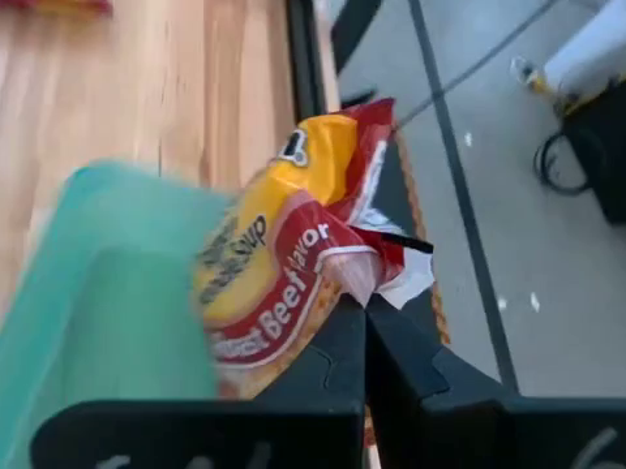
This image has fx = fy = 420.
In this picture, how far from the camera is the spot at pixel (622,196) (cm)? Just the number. 188
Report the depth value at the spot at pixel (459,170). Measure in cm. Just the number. 168
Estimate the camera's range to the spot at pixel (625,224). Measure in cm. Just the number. 198
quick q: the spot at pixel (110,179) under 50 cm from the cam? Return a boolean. true
